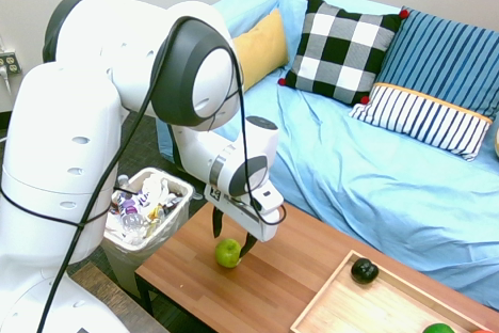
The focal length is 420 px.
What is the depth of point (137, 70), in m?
0.402
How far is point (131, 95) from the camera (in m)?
0.408
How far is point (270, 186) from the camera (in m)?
0.922
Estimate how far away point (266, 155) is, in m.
0.830
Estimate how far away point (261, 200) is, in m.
0.889
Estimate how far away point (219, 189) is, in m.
0.811
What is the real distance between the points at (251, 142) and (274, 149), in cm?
6.9
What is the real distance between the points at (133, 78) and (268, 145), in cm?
46.4
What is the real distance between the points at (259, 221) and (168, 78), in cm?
58.4
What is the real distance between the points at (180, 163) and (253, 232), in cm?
25.3
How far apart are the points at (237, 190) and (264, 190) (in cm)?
13.8
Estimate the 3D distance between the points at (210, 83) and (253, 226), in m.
0.597
